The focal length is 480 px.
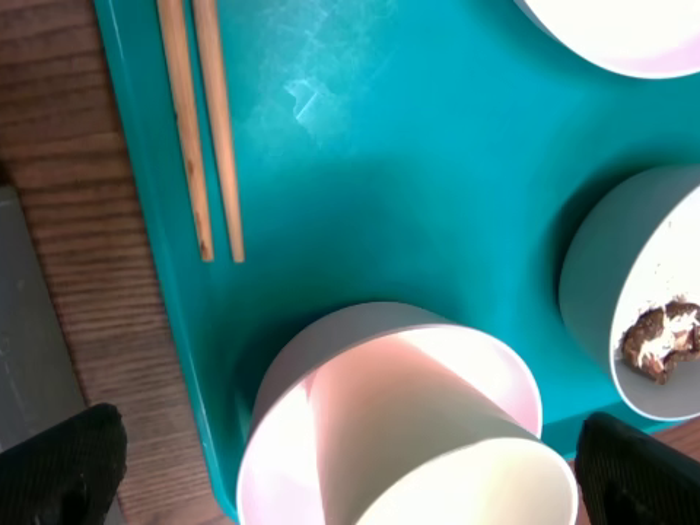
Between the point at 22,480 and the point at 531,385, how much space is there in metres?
0.160

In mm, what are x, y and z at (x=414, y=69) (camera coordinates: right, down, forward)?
(24, -72, 175)

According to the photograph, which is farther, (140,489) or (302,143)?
(140,489)

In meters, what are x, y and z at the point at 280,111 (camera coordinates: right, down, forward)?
(-0.024, -0.053, 0.167)

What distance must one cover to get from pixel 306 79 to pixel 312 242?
0.197 ft

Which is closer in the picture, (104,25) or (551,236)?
(104,25)

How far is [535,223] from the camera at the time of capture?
213 mm

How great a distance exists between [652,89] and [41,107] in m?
0.240

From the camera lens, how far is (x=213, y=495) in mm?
194

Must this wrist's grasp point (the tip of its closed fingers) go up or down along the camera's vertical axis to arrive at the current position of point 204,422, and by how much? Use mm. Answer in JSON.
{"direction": "down", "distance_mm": 27}

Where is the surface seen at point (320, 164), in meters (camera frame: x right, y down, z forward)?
(-0.011, -0.037, 0.177)

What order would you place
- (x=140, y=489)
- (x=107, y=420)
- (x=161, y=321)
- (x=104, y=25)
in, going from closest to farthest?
1. (x=107, y=420)
2. (x=104, y=25)
3. (x=161, y=321)
4. (x=140, y=489)

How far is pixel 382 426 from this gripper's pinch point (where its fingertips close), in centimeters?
4.6

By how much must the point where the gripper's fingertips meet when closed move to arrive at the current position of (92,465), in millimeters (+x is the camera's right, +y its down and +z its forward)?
(-46, 3, -11)

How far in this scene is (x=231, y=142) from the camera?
0.164 m

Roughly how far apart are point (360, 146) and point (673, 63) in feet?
0.427

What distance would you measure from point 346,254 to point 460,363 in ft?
0.208

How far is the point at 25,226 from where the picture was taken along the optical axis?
156 millimetres

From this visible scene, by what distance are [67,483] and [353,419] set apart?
0.087 m

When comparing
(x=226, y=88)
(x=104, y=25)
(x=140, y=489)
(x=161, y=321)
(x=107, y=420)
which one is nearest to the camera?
(x=107, y=420)

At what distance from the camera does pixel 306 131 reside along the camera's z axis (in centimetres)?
17.2

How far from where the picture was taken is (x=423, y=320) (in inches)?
6.62

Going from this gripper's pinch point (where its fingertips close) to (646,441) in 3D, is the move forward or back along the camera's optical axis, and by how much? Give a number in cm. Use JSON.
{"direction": "back", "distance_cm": 1.8}

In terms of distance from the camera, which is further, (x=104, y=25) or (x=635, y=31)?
(x=635, y=31)

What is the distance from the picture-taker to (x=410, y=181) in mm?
190

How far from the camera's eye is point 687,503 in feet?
0.215

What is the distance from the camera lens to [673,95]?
21.2 cm
